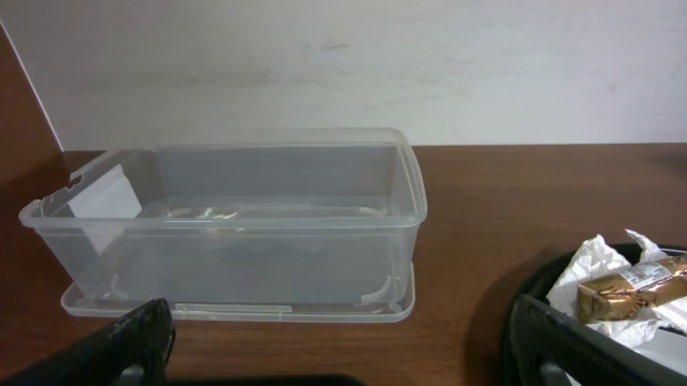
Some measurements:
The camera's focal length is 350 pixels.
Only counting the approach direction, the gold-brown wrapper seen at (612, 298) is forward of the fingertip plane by 13.4 centimeters.
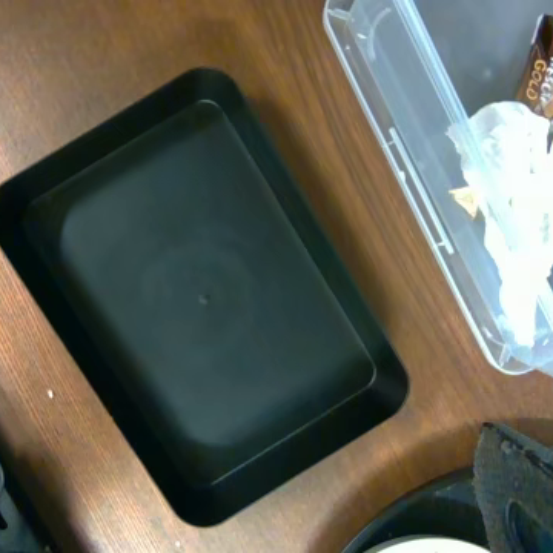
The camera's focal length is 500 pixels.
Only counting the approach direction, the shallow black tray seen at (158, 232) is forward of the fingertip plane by 26.9 centimeters.
